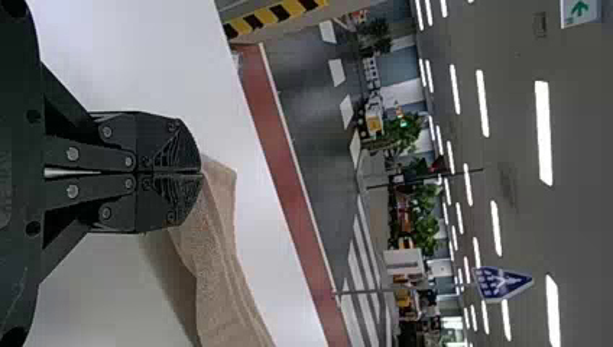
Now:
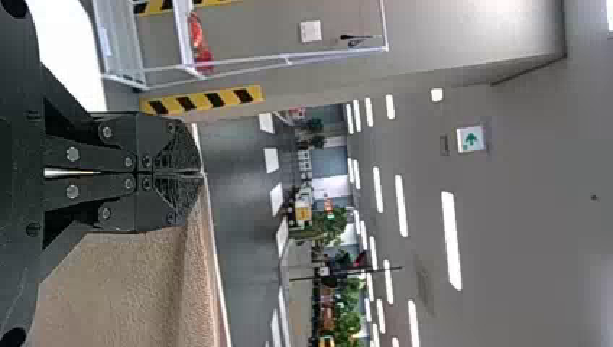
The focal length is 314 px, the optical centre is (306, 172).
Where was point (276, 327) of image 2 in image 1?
[358, 230]
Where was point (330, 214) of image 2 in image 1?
[402, 122]
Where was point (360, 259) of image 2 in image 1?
[437, 163]
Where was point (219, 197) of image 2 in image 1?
[293, 115]
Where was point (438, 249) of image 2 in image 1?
[527, 146]
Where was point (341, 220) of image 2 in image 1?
[415, 127]
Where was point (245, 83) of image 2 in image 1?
out of view
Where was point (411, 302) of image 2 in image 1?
[493, 203]
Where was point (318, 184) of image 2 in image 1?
[387, 92]
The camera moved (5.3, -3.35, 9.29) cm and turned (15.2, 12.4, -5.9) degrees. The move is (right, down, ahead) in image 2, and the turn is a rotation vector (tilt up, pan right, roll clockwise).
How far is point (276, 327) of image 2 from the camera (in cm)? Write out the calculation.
Match in image 1: (358, 230)
Lens distortion: small
With the camera's turn undone = (358, 230) rotated by (-15.2, -12.4, 5.9) degrees = (280, 324)
Parallax in x = 280 - 276 = 4 px, too small to triangulate
Estimated depth ≈ 523.5 cm
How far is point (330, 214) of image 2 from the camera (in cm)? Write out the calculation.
Match in image 1: (402, 122)
Lens distortion: small
With the camera's turn undone = (402, 122) rotated by (-15.2, -12.4, 5.9) degrees = (331, 213)
Parallax in x = 331 - 330 = 1 px, too small to triangulate
Estimated depth ≈ 924.9 cm
